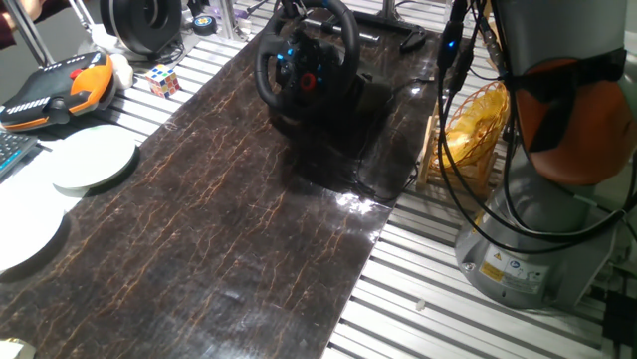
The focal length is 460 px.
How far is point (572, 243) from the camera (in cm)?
64.6
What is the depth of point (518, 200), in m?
0.667
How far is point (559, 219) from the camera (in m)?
0.642
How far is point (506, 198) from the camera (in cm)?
68.1
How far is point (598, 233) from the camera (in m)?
0.660
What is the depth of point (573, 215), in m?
0.640
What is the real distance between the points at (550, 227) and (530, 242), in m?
0.036
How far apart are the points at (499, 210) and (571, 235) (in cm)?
10.1
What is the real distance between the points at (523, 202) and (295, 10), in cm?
52.5
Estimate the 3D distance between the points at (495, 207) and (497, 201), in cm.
1.0
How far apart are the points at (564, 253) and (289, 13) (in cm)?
61.8
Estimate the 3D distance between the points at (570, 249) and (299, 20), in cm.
65.4
